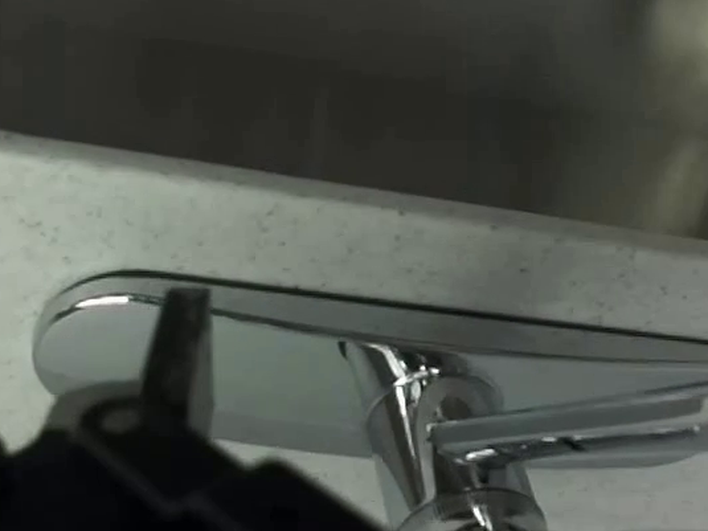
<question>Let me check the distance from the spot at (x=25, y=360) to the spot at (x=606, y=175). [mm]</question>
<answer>241 mm.</answer>
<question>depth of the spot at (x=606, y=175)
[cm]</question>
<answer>40.5 cm.</answer>
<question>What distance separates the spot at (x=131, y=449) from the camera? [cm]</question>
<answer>11.0 cm.</answer>
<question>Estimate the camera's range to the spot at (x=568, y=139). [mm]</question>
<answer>431 mm.</answer>
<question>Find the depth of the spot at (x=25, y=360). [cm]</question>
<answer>30.1 cm.</answer>
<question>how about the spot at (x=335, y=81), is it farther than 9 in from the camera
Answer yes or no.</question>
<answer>Yes.</answer>
